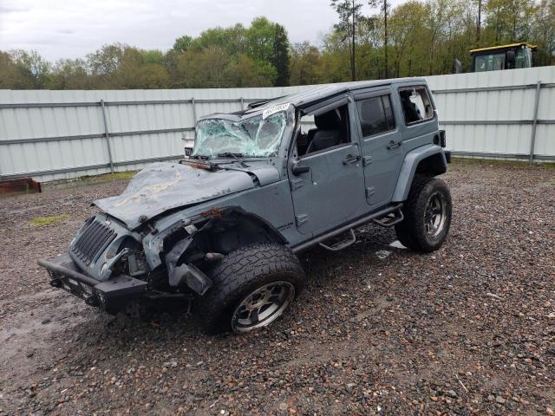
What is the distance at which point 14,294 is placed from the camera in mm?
4633

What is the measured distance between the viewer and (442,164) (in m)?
5.22

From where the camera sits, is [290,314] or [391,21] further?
[391,21]

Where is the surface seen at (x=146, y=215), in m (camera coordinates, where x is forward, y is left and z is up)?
(3.12, 1.01, -0.06)

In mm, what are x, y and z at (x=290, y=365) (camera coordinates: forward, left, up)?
(3064, -102, -1197)

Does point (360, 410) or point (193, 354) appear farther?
point (193, 354)

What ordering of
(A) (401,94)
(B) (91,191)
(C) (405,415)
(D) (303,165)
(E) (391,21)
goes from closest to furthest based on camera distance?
(C) (405,415)
(D) (303,165)
(A) (401,94)
(B) (91,191)
(E) (391,21)

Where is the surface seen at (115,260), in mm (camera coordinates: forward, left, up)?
(3119, 1252, -406)

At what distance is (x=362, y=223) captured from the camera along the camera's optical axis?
4.36 m

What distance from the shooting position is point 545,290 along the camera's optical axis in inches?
156

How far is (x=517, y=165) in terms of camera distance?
1089cm

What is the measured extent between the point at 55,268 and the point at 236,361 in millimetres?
1731

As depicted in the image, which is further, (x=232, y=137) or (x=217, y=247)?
(x=232, y=137)

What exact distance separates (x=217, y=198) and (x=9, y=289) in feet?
10.7

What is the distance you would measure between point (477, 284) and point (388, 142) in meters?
1.77

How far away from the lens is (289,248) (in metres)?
3.66

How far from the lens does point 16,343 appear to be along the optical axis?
11.9 ft

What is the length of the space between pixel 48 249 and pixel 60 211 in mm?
2699

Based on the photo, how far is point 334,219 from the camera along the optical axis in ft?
13.3

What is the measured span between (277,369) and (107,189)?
29.3ft

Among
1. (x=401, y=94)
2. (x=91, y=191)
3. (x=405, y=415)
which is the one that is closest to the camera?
(x=405, y=415)

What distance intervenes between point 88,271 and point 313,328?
1946mm

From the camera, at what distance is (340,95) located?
4.17m
